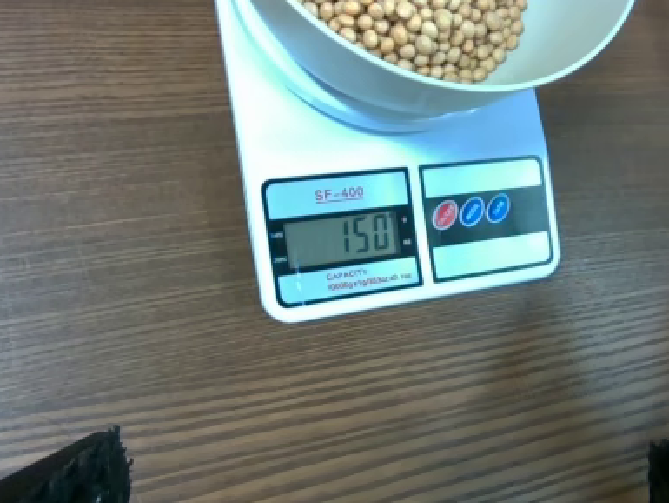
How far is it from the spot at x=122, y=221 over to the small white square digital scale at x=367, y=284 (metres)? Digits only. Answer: 0.109
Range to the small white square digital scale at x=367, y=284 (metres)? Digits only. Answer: 0.256
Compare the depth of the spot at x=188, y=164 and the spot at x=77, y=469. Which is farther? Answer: spot at x=188, y=164
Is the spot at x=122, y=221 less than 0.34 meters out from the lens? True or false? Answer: True
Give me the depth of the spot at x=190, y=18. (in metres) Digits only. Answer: 0.275
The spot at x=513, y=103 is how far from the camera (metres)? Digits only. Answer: 0.279
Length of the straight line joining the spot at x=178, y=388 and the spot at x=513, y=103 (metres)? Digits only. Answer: 0.208
